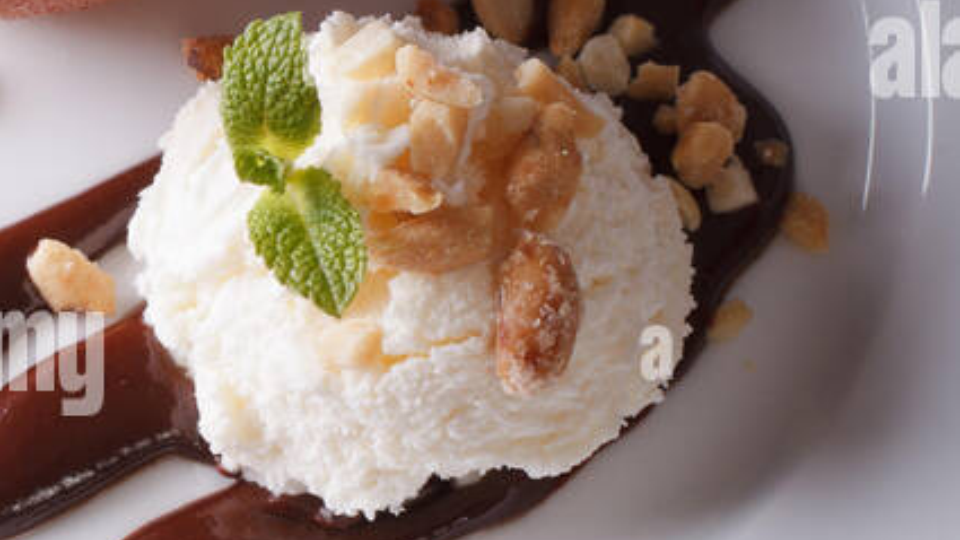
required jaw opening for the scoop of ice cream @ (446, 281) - 0.061 m
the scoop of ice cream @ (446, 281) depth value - 0.446 m
